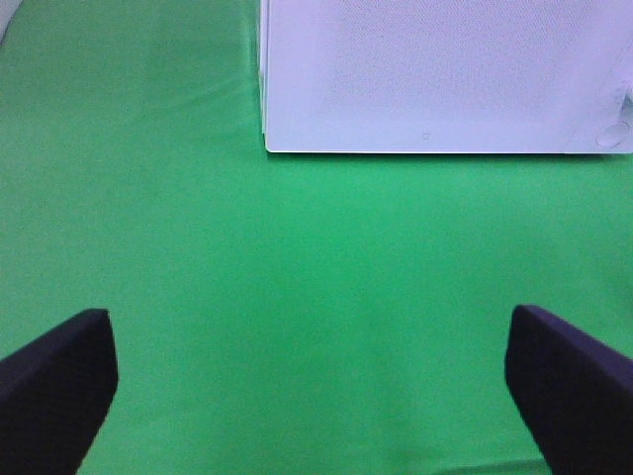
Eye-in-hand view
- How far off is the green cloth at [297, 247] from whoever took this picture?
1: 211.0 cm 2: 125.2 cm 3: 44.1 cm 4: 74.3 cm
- 3: 44.1 cm
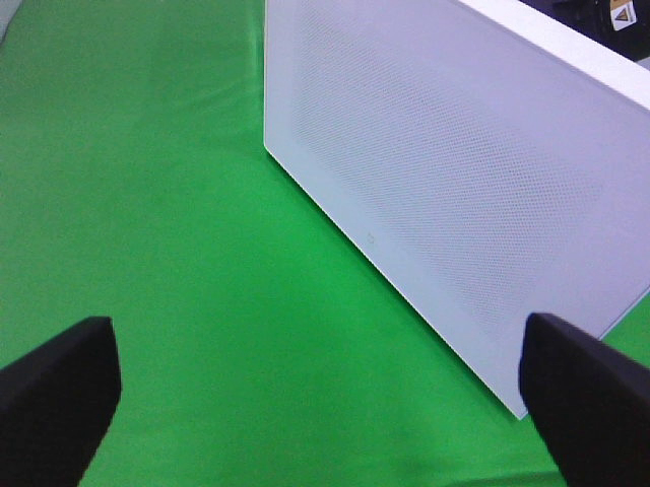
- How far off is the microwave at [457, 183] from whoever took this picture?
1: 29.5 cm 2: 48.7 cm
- 1: 29.5 cm
